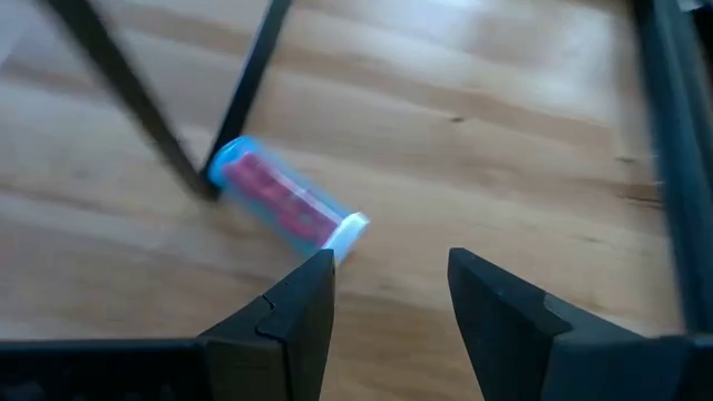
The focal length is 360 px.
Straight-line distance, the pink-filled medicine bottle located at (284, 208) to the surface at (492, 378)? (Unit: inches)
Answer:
3.5 inches
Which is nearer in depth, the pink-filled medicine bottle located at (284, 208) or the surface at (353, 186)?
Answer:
the pink-filled medicine bottle located at (284, 208)
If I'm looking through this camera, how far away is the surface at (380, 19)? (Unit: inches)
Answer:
8.0 inches
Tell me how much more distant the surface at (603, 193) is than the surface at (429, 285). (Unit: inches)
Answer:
1.3 inches
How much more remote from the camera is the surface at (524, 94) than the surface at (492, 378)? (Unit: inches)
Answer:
4.8 inches
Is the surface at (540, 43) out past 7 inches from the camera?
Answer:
yes
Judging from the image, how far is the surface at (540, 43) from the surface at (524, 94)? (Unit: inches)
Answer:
1.7 inches
